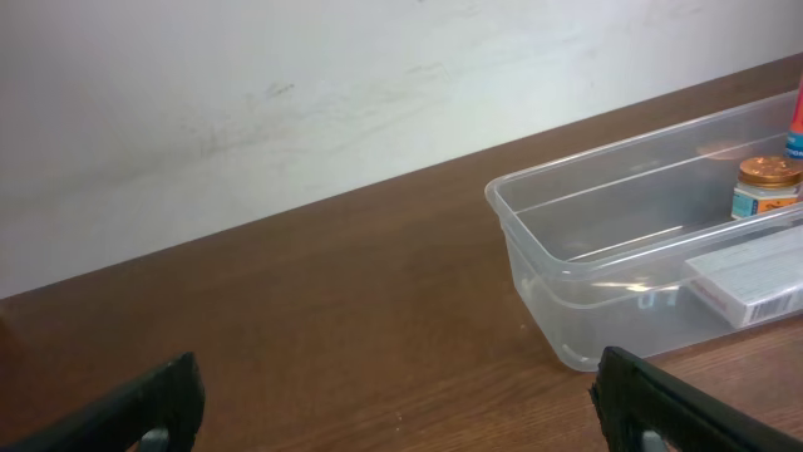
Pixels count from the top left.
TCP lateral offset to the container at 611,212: 17.9 cm to the right
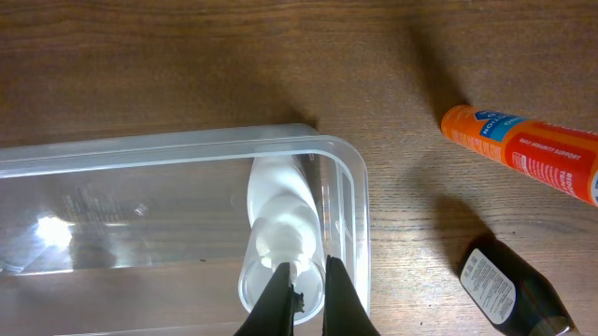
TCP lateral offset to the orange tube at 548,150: 11.2 cm to the right
